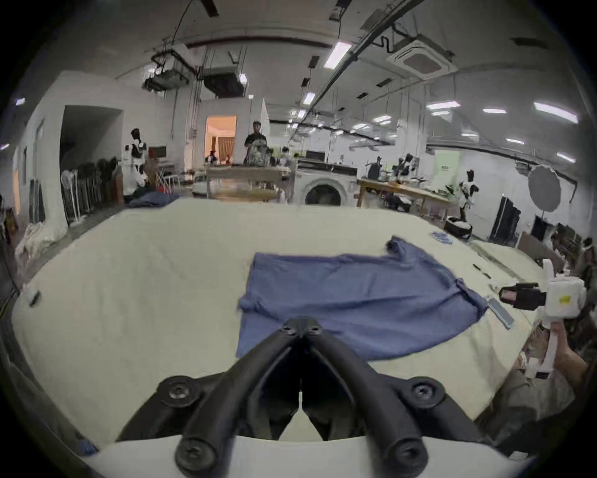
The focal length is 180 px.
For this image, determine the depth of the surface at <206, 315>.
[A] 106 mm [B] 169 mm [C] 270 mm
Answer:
C
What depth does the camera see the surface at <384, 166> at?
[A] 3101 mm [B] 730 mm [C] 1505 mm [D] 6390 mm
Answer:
D
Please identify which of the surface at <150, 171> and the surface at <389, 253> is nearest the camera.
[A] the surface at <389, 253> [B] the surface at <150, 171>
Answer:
A
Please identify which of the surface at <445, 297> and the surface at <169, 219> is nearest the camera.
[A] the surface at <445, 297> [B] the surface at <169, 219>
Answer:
A
